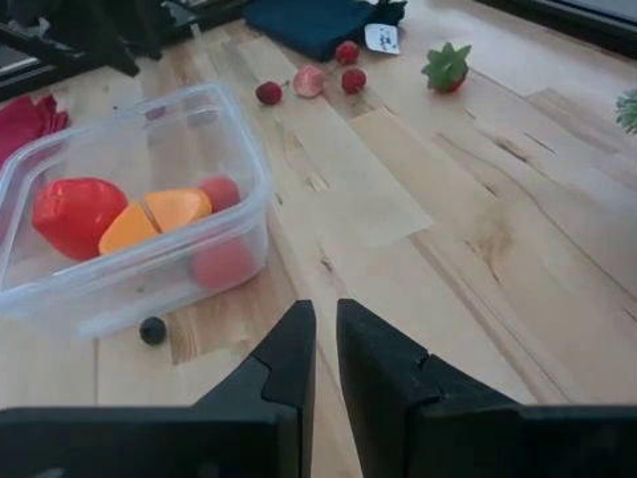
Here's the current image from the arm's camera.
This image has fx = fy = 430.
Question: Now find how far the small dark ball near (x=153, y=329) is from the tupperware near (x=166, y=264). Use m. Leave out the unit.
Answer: 0.048

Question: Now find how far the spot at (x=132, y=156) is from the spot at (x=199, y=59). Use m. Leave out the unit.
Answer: 0.281

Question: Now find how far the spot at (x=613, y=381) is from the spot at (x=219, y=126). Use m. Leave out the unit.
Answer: 0.294

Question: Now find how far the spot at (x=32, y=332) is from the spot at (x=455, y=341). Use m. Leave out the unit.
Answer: 0.259

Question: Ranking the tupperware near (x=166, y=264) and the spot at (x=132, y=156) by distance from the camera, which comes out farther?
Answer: spot at (x=132, y=156)

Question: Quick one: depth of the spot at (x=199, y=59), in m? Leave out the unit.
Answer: 0.553

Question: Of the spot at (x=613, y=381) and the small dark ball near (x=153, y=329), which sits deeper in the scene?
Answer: small dark ball near (x=153, y=329)

